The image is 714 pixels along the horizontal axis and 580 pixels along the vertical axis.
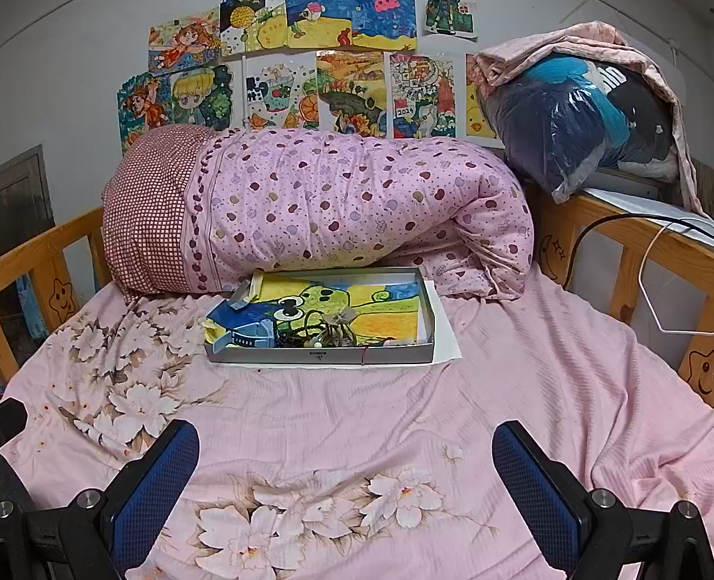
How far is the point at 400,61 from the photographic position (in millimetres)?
1148

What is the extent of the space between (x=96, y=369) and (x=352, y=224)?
506 mm

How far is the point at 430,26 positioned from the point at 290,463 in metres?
1.488

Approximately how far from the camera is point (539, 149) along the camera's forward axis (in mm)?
564

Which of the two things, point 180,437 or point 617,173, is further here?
point 617,173

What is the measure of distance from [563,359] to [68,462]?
67.6 cm

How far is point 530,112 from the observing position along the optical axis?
563mm

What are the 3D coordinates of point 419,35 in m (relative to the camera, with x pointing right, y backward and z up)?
(0.246, -1.103, 1.002)

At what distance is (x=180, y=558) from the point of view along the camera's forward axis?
21.6 centimetres

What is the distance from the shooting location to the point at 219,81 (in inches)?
42.89

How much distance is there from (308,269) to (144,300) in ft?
1.237

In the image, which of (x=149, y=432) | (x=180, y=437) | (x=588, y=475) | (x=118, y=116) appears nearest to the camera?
(x=180, y=437)

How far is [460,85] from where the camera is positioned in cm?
120.8

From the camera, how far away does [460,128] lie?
4.213 ft

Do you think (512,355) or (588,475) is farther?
(512,355)

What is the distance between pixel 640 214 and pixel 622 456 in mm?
385

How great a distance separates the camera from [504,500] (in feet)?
0.873

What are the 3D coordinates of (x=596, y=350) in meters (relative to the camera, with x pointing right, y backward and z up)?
(0.357, -0.433, -0.080)

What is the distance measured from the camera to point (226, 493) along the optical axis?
0.288 m

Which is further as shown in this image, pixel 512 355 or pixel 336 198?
pixel 336 198

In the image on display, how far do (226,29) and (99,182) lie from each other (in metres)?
0.808

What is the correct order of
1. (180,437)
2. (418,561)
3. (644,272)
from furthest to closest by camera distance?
(644,272), (418,561), (180,437)

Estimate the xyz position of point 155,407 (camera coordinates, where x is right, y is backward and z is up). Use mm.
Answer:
(-273, -403, -154)
